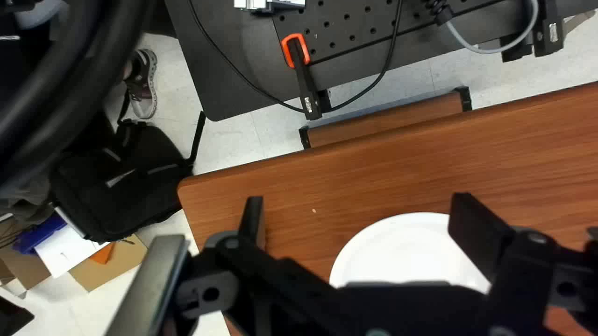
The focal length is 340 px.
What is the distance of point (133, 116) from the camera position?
132.2 cm

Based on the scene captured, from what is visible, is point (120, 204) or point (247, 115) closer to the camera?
point (120, 204)

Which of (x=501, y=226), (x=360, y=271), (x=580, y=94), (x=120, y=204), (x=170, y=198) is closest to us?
(x=501, y=226)

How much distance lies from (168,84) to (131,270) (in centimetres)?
83.4

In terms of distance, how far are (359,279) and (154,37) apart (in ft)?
3.772

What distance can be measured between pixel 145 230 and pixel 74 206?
0.484 m

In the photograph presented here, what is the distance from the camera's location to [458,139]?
1.294 feet

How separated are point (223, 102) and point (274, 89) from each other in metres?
0.079

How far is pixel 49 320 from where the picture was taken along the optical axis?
5.819ft

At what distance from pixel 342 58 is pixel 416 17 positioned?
94 millimetres

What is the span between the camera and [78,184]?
3.218 feet

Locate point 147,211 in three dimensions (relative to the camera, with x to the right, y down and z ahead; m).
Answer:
(-0.490, 0.136, 1.111)

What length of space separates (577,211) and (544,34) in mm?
201

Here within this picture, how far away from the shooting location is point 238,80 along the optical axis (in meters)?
0.461

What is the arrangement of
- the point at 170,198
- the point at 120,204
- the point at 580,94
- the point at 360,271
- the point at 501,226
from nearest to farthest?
the point at 501,226 → the point at 580,94 → the point at 360,271 → the point at 120,204 → the point at 170,198

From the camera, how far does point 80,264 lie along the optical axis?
1400mm

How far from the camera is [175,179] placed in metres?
1.210

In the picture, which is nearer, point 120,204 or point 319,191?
point 319,191

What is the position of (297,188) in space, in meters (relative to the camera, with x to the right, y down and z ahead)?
(-0.003, 0.025, 0.451)

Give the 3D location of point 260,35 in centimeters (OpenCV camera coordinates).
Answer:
(-4.9, -16.9, 43.3)

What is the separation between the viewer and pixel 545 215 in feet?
1.307

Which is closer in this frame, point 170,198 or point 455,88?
point 455,88

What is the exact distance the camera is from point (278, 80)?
0.446m
